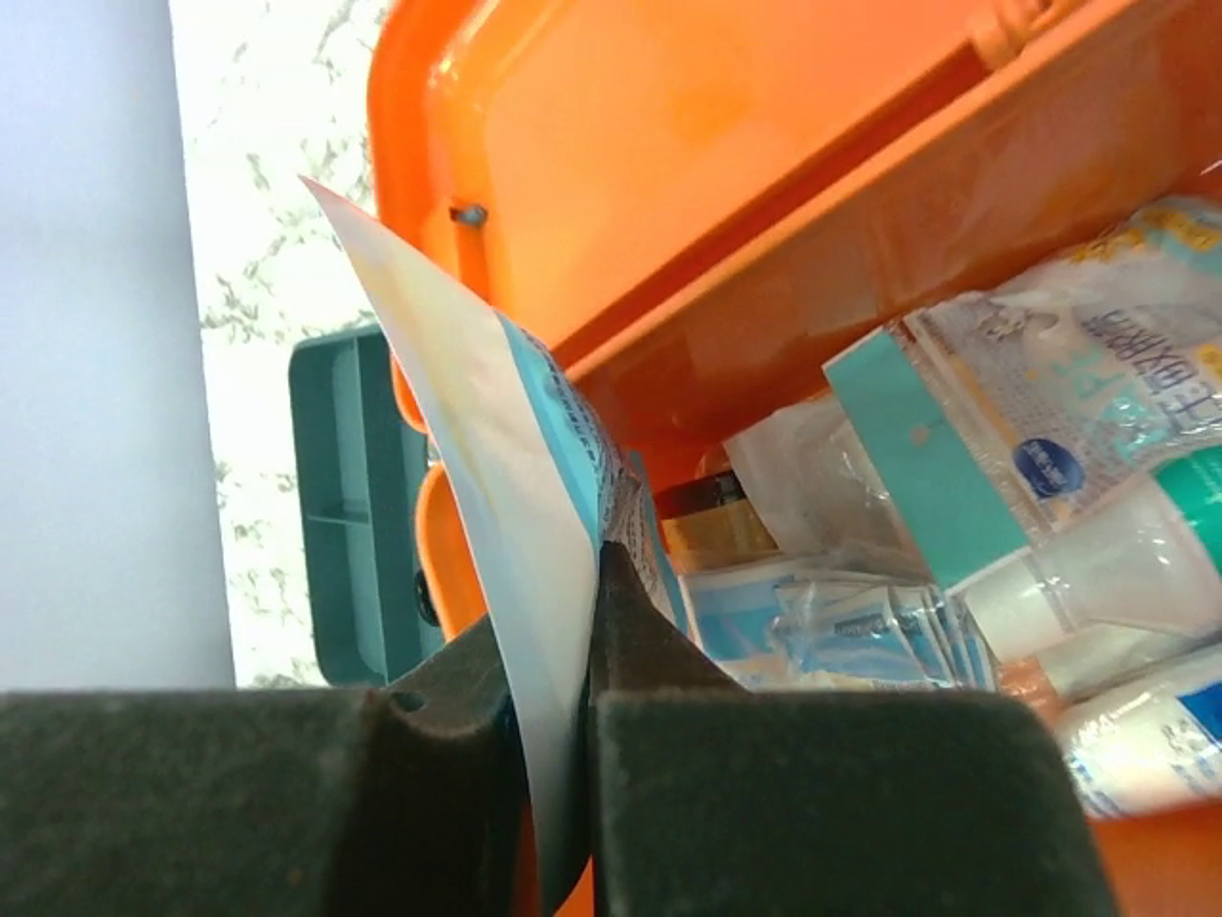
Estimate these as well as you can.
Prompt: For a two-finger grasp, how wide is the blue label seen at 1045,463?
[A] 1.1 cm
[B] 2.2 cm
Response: A

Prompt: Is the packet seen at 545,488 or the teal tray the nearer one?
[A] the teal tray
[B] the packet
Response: B

